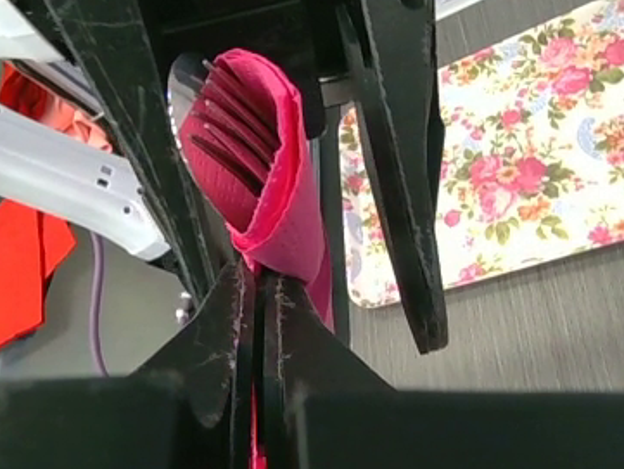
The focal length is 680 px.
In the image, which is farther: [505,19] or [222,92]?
[505,19]

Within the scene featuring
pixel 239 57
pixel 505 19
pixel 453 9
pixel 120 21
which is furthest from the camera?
pixel 453 9

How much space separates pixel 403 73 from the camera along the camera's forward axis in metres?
0.15

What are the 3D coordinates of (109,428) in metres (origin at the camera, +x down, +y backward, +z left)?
(0.009, -0.033, 0.010)

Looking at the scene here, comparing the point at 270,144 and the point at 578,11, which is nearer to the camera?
the point at 270,144

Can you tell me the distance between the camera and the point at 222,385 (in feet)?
0.26

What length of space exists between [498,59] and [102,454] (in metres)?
0.62

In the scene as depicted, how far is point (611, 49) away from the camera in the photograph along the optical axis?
0.54 metres

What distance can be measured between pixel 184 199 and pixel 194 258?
0.045 feet

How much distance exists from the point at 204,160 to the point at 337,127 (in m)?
0.56

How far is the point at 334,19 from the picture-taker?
0.576 feet

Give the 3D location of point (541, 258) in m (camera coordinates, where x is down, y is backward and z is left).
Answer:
(0.017, -0.503, -0.167)

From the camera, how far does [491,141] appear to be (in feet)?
1.87

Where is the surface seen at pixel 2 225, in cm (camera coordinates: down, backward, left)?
(-1.2, -90.1, 42.3)

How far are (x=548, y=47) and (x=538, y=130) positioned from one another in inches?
3.22

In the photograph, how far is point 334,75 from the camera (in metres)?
0.19

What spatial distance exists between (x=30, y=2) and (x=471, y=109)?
413 millimetres

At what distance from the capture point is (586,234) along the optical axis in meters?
0.49

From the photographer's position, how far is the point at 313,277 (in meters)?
0.14

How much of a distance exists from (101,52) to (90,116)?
757 mm

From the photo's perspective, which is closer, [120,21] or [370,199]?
[120,21]

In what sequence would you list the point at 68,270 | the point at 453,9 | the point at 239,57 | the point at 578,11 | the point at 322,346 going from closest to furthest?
the point at 322,346 < the point at 239,57 < the point at 578,11 < the point at 453,9 < the point at 68,270

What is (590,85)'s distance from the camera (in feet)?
1.77
